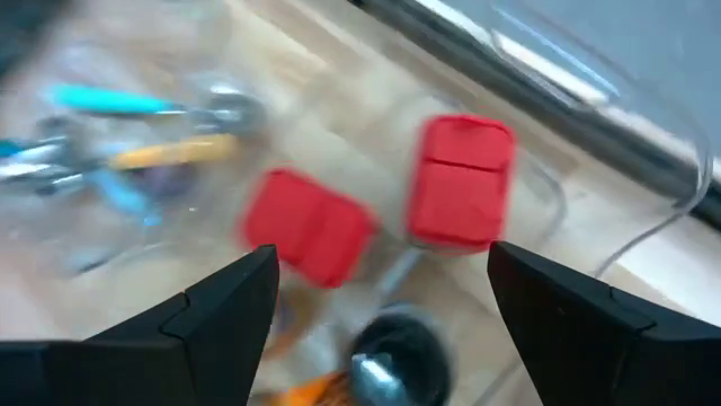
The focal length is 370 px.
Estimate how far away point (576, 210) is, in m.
0.242
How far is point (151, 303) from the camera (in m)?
0.279
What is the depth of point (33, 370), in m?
0.035
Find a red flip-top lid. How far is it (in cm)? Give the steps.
Pixel: (304, 219)
Opposite edges: (254, 200), (360, 256)
Size in the image = sqrt((360 - 254)**2 + (256 - 200)**2) = 120 px
Real size ~ 6.1 cm
Depth = focal length * real size / size in the image = 370 * 6.1 / 120 = 18.8 cm
